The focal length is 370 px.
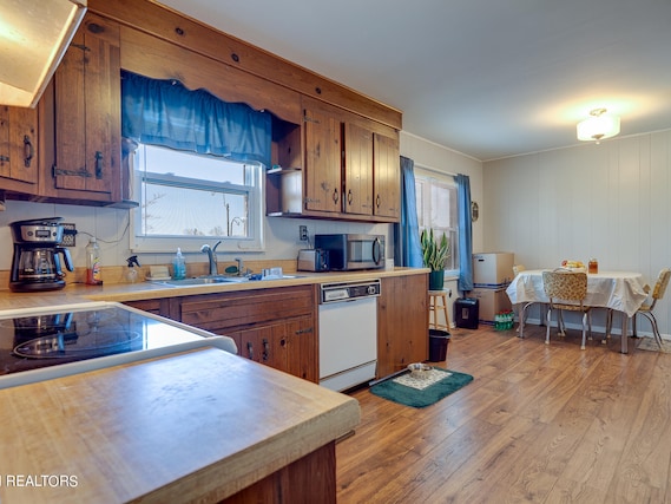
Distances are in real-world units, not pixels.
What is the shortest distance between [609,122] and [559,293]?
70.5 inches

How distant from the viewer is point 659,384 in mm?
2908

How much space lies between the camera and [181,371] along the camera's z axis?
662mm

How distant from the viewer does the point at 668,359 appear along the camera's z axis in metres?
3.52

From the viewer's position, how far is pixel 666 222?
4277 mm

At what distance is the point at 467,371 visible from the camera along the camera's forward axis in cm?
333

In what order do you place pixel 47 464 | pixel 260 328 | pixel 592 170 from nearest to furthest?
1. pixel 47 464
2. pixel 260 328
3. pixel 592 170

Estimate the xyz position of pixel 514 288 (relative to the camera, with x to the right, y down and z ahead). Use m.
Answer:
(2.22, 0.45, 4.52)

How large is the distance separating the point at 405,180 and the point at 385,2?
7.44 feet

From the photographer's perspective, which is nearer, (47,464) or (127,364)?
(47,464)

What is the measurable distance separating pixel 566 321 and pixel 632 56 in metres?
3.51

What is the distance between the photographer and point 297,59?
8.98 ft

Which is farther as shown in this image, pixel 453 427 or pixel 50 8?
pixel 453 427

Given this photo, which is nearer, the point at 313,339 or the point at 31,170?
the point at 31,170

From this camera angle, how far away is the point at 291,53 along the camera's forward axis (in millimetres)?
2650

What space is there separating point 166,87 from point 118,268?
1136 mm

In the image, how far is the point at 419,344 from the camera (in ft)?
11.6

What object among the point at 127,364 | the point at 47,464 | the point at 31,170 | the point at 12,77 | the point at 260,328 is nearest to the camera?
the point at 47,464

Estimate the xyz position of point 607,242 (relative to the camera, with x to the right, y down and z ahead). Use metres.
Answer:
(3.55, -0.12, 4.72)

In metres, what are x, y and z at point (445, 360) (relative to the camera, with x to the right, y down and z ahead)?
(1.09, 1.07, 3.65)

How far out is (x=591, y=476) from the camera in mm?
1775

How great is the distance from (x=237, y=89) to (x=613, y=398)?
3453mm

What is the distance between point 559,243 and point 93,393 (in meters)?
5.77
